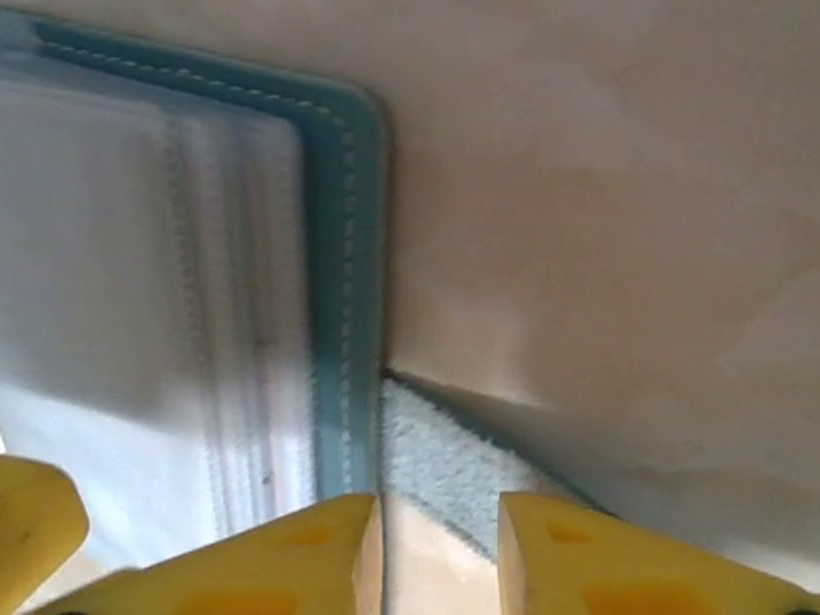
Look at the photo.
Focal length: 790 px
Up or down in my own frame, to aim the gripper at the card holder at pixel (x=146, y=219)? up
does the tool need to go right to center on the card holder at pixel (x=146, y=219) no
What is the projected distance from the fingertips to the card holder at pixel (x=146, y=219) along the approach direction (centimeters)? roughly 3.2 centimeters
